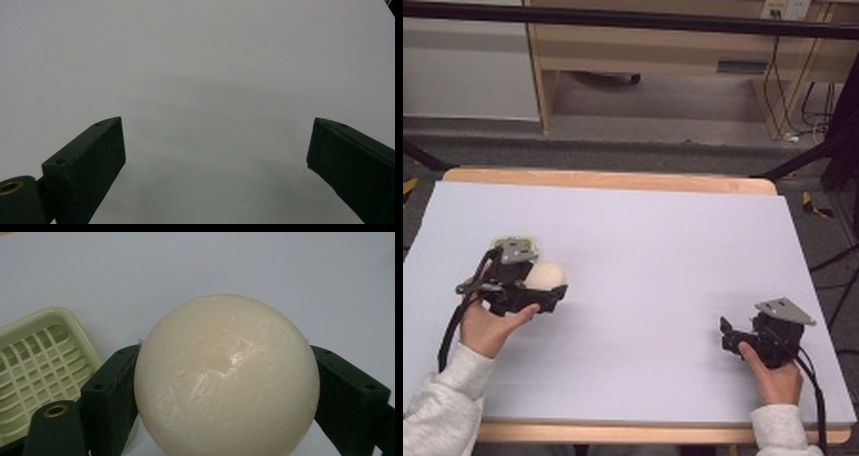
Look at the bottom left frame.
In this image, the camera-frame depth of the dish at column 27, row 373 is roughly 17.2 cm.
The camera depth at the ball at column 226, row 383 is 6.8 cm.
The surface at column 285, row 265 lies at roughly 27.2 cm from the camera.
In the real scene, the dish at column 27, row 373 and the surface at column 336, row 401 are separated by 19.7 cm, point to point.
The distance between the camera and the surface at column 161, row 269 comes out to 26.0 cm.
